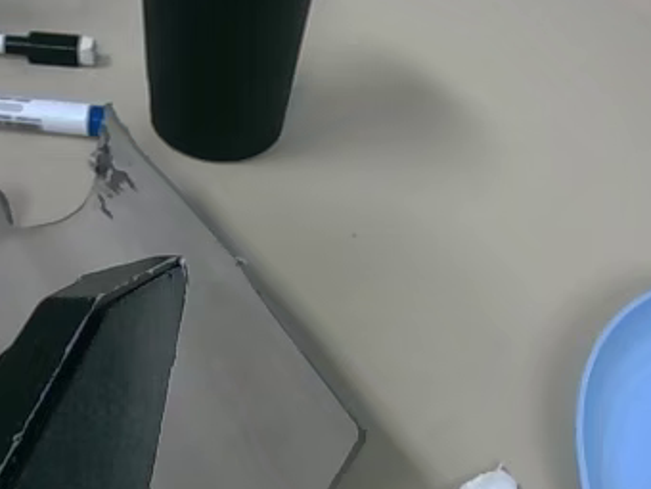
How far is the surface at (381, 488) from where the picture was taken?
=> 183 millimetres
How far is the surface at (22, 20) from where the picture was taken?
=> 297 millimetres
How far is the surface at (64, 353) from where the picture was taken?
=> 71 millimetres
